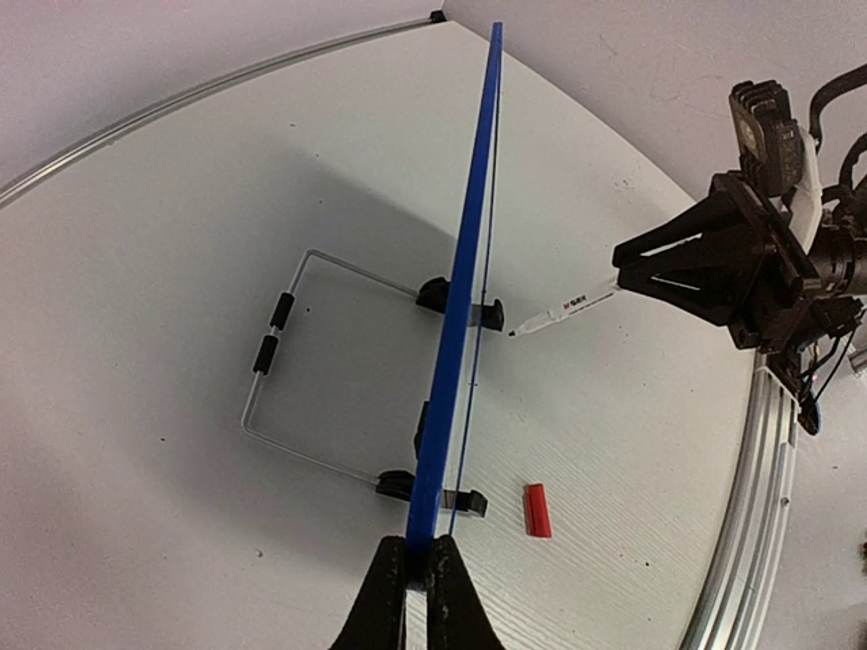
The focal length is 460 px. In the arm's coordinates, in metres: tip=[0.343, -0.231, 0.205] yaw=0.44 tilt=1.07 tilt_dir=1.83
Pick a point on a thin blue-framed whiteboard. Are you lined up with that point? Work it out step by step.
Thin blue-framed whiteboard: pixel (453, 339)
Going straight down, the gripper lands at: (323, 572)
Gap right in the image: about 0.003 m
Gap up in the image: about 0.048 m
Image right, in the arm's axes = (cos(yaw), sin(yaw)) = (cos(0.44), sin(0.44)) = (0.905, 0.426)
Image up, in the arm's axes = (-sin(yaw), cos(yaw)) = (-0.426, 0.905)
Move = gap right * image right + gap up * image up = 0.003 * (0.905, 0.426) + 0.048 * (-0.426, 0.905) = (-0.018, 0.045) m
New position = tip + move = (0.343, -0.231) + (-0.018, 0.045) = (0.325, -0.186) m
Length of the move = sqrt((-0.018)^2 + 0.045^2) = 0.048 m
Lined up (within 0.02 m)? 0.048 >= 0.02, so no
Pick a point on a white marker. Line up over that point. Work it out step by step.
White marker: pixel (606, 290)
Going straight down, the gripper lands at: (323, 572)
Gap right in the image: about 0.131 m
Gap up in the image: about 0.146 m
Image right, in the arm's axes = (cos(yaw), sin(yaw)) = (cos(0.44), sin(0.44)) = (0.905, 0.426)
Image up, in the arm's axes = (-sin(yaw), cos(yaw)) = (-0.426, 0.905)
Move = gap right * image right + gap up * image up = 0.131 * (0.905, 0.426) + 0.146 * (-0.426, 0.905) = (0.056, 0.188) m
New position = tip + move = (0.343, -0.231) + (0.056, 0.188) = (0.399, -0.043) m
Length of the move = sqrt(0.056^2 + 0.188^2) = 0.196 m
Lined up before the move (within 0.02 m)? 0.196 >= 0.02, so no
